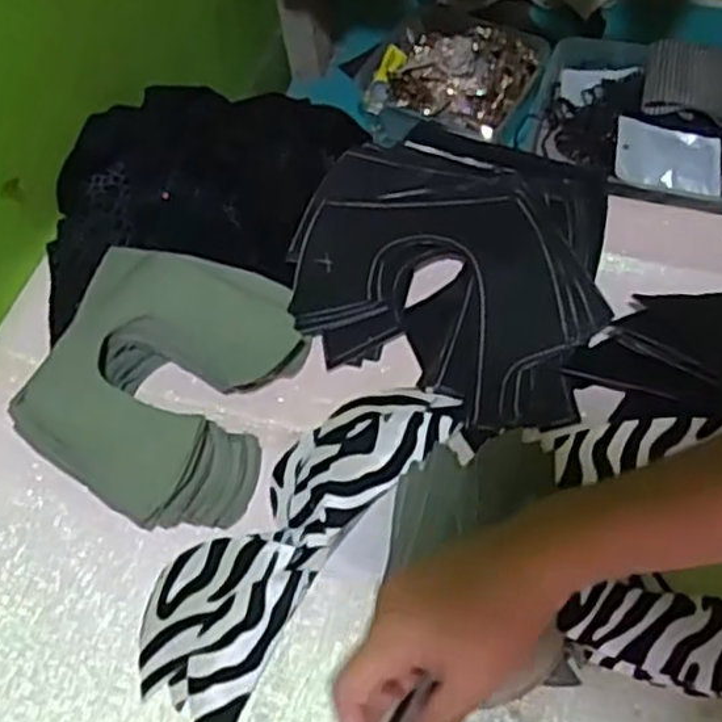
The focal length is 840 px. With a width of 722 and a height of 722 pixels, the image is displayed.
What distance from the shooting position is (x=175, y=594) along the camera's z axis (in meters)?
0.515

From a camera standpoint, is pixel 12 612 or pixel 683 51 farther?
pixel 683 51

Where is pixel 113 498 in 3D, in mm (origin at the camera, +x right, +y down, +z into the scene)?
(-147, 79, 524)

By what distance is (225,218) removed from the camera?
59.6cm

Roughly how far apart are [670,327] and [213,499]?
315mm

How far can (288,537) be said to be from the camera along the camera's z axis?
0.525m

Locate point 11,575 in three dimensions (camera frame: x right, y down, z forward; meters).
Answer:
(-0.208, 0.125, 0.535)

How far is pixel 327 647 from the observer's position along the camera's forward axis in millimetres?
496

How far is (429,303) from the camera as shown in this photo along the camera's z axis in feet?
1.971

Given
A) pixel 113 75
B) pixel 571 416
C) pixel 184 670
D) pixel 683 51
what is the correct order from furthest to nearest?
1. pixel 683 51
2. pixel 113 75
3. pixel 571 416
4. pixel 184 670

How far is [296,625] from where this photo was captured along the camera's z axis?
0.503 metres

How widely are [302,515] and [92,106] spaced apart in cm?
36.4

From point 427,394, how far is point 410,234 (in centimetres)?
11.9

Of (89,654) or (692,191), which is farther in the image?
(692,191)

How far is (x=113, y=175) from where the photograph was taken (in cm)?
63.3

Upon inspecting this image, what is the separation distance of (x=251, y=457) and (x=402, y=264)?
0.172m

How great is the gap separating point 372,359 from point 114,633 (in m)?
0.226

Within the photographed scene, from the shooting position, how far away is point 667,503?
36.6cm

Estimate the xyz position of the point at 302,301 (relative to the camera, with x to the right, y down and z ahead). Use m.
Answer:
(-0.041, -0.045, 0.602)

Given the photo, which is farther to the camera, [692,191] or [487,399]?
[692,191]

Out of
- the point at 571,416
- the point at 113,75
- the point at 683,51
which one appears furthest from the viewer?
the point at 683,51

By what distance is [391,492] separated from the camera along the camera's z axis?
53.0cm

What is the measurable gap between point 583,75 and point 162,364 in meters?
0.531
